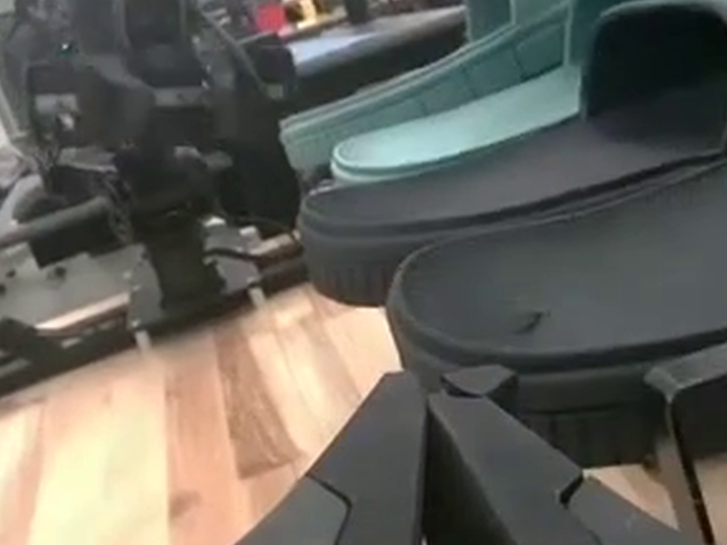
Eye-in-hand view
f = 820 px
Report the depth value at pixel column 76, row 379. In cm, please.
71.1
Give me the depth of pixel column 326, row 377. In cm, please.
57.0
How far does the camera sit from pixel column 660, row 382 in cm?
13.3
